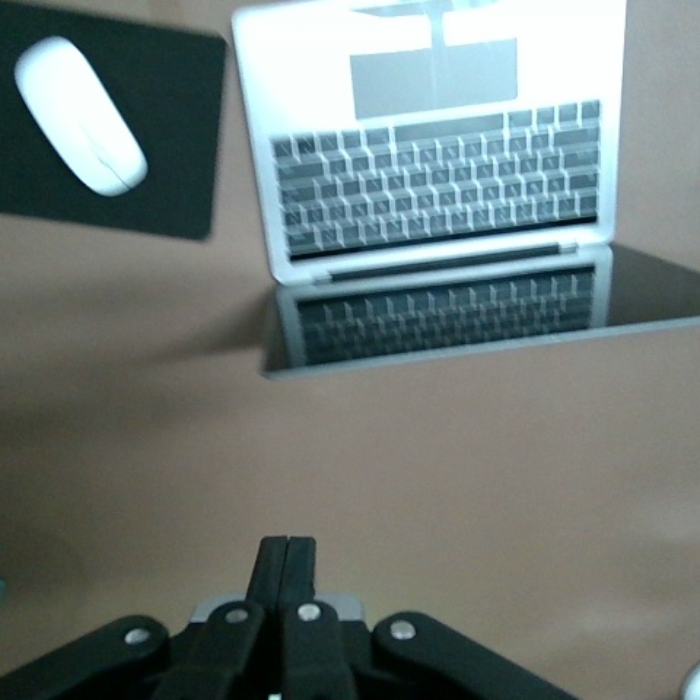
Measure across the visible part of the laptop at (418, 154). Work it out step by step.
Physical span ≈ 30.3 cm
Edges: (257, 180), (619, 123)
Span in the image = √((619 − 257)² + (180 − 123)²) = 366 px
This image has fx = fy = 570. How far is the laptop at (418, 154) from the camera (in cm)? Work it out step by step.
Depth = focal length × physical span ÷ span in the image = 570 × 30.3 ÷ 366 = 47.2 cm
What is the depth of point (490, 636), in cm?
64.9
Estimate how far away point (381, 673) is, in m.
0.107
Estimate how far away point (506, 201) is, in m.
0.480
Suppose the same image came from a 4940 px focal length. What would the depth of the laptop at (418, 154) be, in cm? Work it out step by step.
Depth = focal length × physical span ÷ span in the image = 4940 × 30.3 ÷ 366 = 409.0 cm
